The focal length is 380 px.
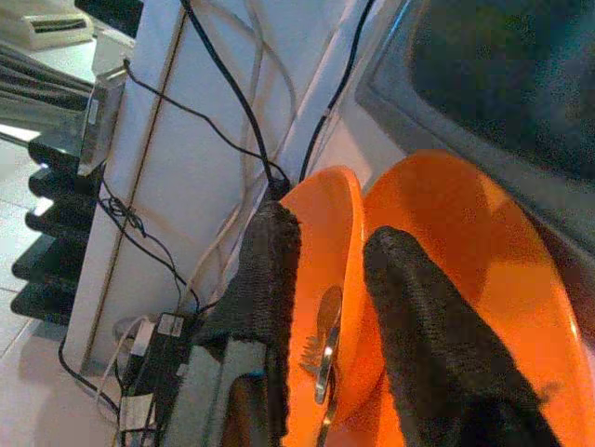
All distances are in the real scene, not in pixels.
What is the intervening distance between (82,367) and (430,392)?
2.597ft

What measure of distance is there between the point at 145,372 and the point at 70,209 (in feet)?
0.965

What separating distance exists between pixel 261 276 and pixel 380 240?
3.5 centimetres

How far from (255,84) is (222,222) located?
0.663 ft

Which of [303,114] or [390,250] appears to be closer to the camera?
[390,250]

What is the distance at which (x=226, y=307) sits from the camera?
0.227ft

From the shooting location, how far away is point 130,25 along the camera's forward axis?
0.456 meters

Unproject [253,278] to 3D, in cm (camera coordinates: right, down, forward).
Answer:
(-0.9, 1.0, 7.5)

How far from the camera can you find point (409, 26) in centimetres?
35.6

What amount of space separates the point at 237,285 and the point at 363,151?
301 mm

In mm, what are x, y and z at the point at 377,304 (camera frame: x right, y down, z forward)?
(19, 19, 93)

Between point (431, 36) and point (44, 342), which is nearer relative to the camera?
point (431, 36)

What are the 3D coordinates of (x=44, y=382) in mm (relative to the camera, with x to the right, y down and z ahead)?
(-457, 274, 658)

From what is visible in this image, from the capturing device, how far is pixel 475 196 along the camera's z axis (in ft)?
0.557

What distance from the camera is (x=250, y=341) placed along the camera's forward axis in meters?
0.063

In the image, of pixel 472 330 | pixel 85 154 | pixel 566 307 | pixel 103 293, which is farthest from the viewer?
pixel 103 293

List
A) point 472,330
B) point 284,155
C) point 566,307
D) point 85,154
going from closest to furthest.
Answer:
point 472,330 < point 566,307 < point 85,154 < point 284,155

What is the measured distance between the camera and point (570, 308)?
4.61 inches

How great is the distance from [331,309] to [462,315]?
0.688 ft

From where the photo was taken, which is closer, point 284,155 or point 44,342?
point 284,155

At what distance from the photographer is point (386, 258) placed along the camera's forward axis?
0.090 m

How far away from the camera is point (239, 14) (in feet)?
1.353

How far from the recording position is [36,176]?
0.555 metres
